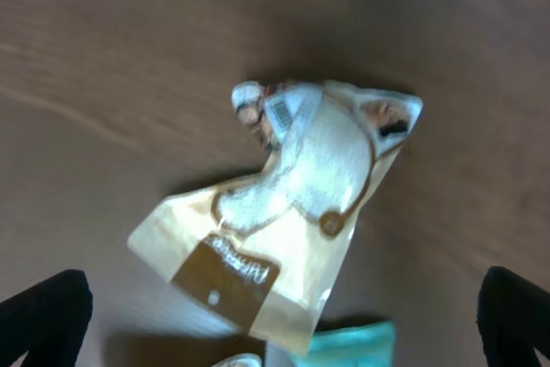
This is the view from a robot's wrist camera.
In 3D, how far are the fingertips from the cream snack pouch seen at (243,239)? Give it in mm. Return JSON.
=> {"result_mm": 198}
